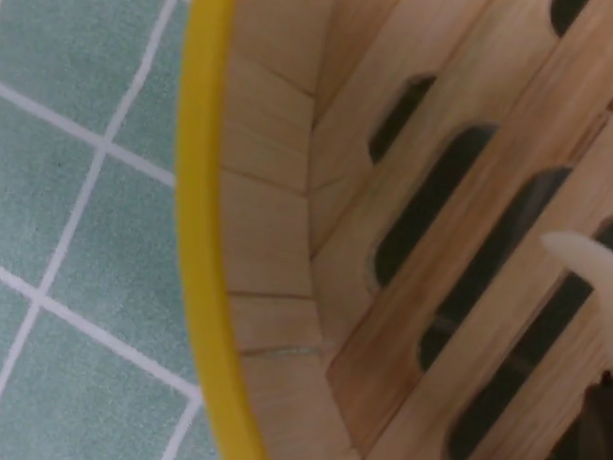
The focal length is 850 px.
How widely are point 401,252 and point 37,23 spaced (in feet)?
0.368

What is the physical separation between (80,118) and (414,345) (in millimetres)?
100

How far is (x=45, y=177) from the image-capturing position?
0.206 meters

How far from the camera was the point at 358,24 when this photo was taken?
0.160 meters

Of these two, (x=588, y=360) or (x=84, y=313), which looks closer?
(x=588, y=360)

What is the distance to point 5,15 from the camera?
215mm

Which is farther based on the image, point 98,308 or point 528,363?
point 98,308

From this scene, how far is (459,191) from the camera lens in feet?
0.499

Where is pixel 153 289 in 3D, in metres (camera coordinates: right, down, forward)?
(-0.034, 0.013, 0.192)

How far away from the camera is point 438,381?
0.150 metres

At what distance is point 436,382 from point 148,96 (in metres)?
0.094

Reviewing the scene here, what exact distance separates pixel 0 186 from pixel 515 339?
0.428 feet

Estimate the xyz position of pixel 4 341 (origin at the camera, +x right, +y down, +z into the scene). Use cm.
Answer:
(-7.1, 2.6, 20.7)

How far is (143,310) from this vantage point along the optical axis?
19.3 cm

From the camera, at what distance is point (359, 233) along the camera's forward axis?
0.517 feet

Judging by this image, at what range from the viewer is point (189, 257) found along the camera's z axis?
0.459 ft

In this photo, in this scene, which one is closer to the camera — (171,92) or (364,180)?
(364,180)

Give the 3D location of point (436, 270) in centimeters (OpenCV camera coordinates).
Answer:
(2.3, 0.7, 15.2)

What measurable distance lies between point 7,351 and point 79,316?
0.022 metres

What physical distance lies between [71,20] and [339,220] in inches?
3.58

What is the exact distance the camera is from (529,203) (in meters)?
0.146
